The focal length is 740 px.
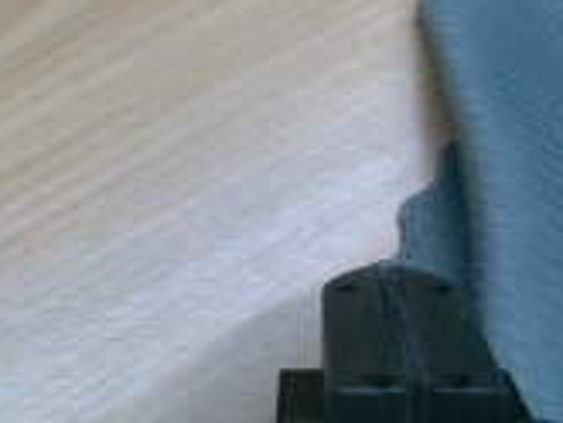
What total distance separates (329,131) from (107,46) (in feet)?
0.144

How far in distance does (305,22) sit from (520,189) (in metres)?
0.057

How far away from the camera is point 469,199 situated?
0.109m

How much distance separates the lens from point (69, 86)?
0.445 feet

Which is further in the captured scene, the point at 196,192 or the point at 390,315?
the point at 196,192

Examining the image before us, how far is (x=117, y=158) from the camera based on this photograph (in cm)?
12.9

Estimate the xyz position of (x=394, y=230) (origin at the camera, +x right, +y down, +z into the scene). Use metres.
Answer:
(0.018, 0.003, 0.121)

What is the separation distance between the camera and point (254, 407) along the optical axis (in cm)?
10.9

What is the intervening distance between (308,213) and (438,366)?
53 millimetres

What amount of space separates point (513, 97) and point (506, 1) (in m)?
0.024

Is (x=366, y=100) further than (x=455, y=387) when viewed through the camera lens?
Yes

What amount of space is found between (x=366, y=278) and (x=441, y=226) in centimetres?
1.9

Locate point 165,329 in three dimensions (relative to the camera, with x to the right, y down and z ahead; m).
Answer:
(-0.018, 0.018, 0.114)

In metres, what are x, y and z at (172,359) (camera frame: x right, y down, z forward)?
(-0.017, 0.023, 0.112)

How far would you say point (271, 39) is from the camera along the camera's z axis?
0.143 meters

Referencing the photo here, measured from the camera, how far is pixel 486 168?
0.110m

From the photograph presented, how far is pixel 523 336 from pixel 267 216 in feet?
0.156

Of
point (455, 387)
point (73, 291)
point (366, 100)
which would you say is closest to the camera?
point (455, 387)

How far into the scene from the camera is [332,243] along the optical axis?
12.3 cm

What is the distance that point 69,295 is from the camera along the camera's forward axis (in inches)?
4.60

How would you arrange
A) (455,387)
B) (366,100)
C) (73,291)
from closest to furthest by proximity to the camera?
1. (455,387)
2. (73,291)
3. (366,100)

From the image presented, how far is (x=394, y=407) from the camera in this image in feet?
0.240
